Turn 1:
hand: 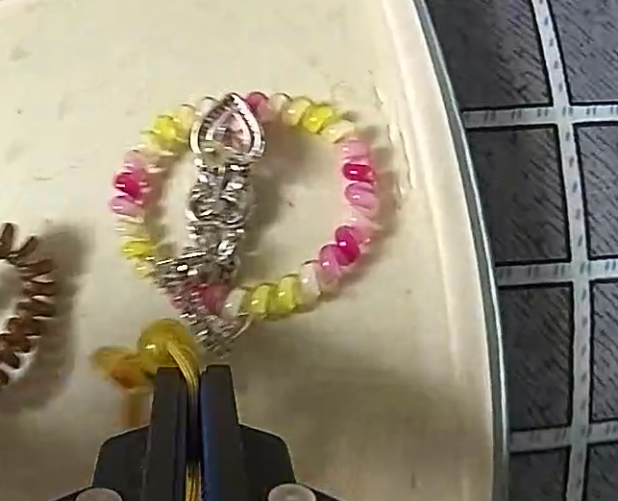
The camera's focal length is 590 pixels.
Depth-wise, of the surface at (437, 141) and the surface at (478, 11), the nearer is the surface at (437, 141).
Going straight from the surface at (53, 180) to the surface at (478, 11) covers 14.1 cm.
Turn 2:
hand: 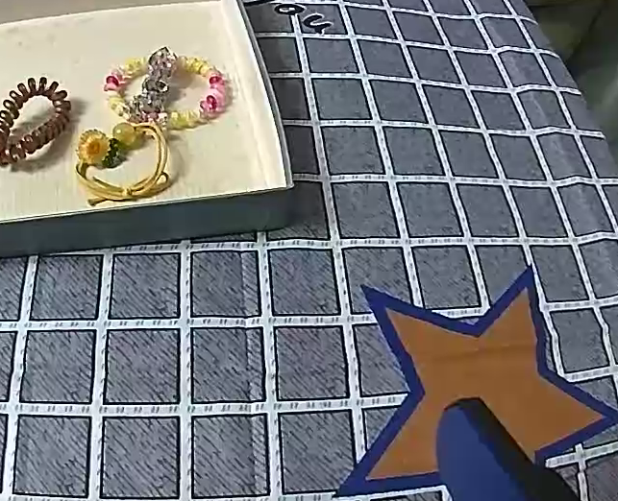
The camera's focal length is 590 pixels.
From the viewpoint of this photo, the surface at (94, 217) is 26.4 cm away.
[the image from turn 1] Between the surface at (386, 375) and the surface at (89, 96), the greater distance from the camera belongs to the surface at (89, 96).
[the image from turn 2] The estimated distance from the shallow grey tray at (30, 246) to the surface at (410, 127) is 23.9 cm.
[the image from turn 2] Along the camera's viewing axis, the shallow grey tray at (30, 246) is 27.0 cm out.
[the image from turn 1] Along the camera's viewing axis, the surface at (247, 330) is 15.6 cm out.
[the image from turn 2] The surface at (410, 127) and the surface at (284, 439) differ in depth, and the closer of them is the surface at (284, 439).
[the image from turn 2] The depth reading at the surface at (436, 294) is 30.8 cm.
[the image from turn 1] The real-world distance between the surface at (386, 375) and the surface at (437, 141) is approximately 6.0 cm.
